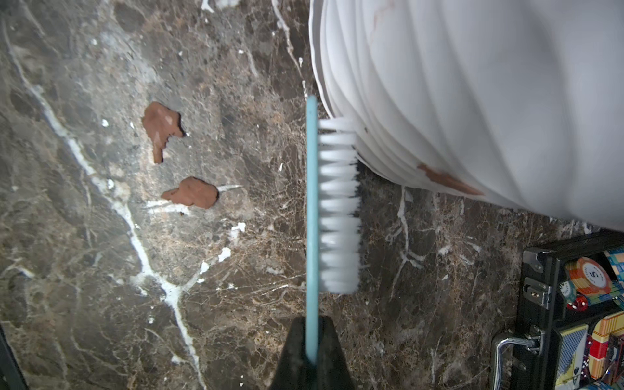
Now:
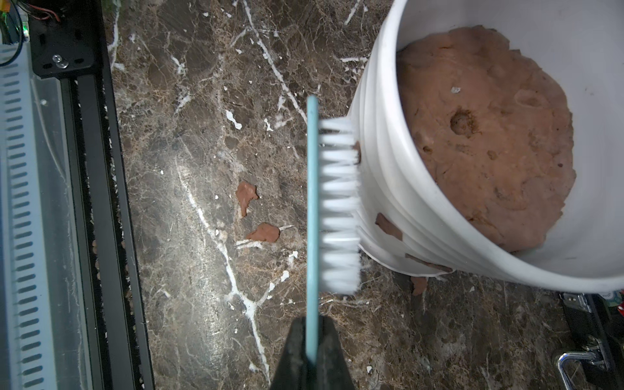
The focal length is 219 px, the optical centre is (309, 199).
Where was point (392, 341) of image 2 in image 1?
[350, 327]
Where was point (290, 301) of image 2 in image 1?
[230, 286]
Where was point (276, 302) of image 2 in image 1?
[210, 287]
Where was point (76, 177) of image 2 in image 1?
out of view
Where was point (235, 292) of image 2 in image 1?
[148, 272]
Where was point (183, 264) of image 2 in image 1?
[52, 230]
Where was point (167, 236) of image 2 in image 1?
[12, 181]
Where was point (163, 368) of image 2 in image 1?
[38, 367]
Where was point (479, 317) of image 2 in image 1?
[443, 304]
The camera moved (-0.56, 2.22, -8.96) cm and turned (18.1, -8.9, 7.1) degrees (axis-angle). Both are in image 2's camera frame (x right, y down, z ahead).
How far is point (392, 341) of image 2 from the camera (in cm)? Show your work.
Same point in image 1: (350, 327)
Lens distortion: small, but non-square pixels can throw off triangulation
Depth by eye ~ 25.5 cm
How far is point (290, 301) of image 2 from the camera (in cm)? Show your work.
Same point in image 1: (230, 286)
Lens distortion: small, but non-square pixels can throw off triangulation
Depth by eye ~ 25.5 cm
